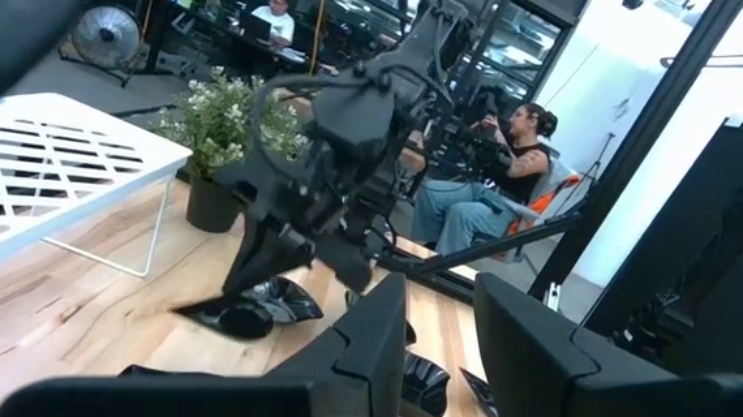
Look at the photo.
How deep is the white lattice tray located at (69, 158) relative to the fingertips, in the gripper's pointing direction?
About 23.6 centimetres
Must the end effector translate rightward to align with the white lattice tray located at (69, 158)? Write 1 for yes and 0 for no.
0
